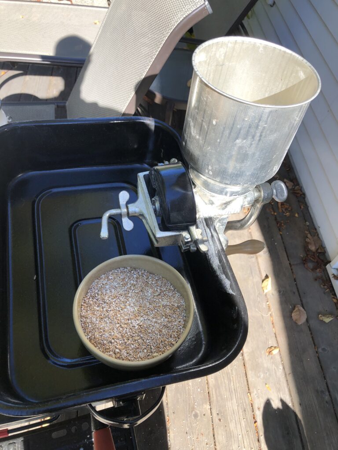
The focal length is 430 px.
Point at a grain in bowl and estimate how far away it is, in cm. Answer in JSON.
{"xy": [133, 312], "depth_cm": 57.3}
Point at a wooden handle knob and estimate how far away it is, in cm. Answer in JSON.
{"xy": [246, 247], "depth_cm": 71.8}
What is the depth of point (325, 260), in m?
0.929
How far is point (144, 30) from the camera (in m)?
0.728
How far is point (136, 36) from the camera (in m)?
0.746
